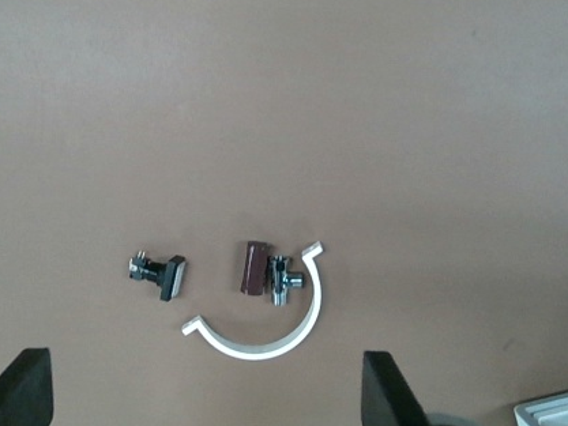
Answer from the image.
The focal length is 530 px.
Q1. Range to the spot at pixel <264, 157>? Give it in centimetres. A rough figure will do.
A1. 63 cm

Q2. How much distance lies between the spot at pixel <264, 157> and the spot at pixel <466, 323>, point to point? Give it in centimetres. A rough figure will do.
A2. 32 cm

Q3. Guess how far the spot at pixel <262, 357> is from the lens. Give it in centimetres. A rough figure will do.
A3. 65 cm

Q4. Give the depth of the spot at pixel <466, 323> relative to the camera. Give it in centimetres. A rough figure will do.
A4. 68 cm

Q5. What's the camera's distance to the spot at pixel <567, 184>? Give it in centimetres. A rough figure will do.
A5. 66 cm

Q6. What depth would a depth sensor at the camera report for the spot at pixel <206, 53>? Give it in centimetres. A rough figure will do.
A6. 60 cm

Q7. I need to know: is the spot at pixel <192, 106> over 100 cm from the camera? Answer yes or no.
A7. no

